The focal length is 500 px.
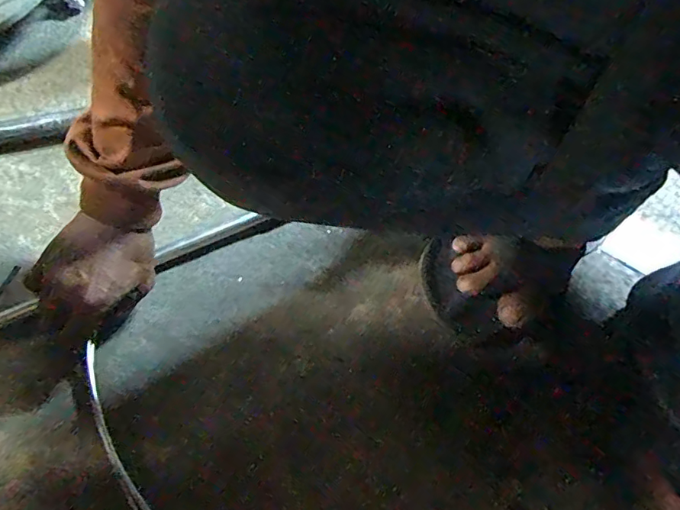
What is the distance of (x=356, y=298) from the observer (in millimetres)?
480

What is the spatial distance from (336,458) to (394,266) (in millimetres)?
181

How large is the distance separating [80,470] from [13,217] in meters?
0.271

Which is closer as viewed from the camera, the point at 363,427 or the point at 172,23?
the point at 172,23

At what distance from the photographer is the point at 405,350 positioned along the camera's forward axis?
47.1 cm

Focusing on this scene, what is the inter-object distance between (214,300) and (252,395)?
0.095 meters

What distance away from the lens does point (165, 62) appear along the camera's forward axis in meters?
0.322

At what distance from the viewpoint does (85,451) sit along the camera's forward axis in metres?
0.387

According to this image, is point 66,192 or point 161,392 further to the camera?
point 66,192

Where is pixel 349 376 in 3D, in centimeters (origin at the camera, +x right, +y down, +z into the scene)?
(0.8, 11.1, 46.3)

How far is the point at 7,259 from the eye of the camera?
462 mm

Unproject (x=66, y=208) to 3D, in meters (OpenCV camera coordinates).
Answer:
(-0.289, -0.049, 0.500)

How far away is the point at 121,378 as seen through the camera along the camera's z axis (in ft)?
1.375

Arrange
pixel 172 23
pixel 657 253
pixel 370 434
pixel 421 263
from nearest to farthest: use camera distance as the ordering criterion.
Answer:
pixel 172 23
pixel 370 434
pixel 421 263
pixel 657 253

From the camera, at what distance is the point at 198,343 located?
446mm

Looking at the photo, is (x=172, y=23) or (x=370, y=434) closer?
(x=172, y=23)

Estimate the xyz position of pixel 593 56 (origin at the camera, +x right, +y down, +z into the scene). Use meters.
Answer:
(0.165, -0.130, 0.345)

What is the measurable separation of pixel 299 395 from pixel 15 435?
0.238 m

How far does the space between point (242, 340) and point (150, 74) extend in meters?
0.239

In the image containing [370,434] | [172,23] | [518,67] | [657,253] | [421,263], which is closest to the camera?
[172,23]

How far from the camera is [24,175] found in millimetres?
510

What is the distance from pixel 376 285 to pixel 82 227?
26.9cm

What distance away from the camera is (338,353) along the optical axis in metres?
0.467
